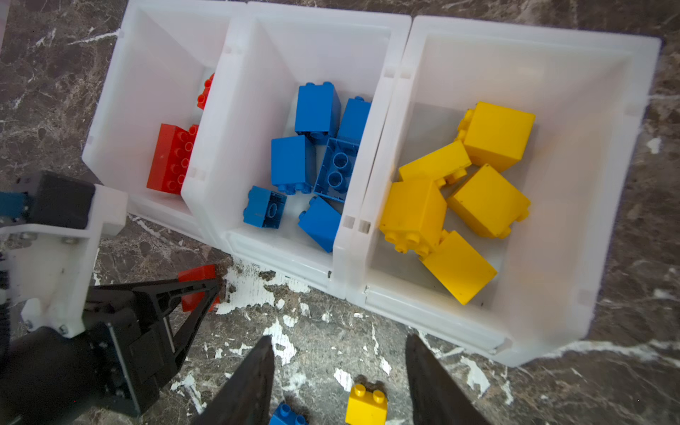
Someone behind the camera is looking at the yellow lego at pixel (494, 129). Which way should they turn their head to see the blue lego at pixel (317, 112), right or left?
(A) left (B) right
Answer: (A) left
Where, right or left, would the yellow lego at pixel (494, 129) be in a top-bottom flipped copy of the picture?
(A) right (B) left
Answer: (A) right
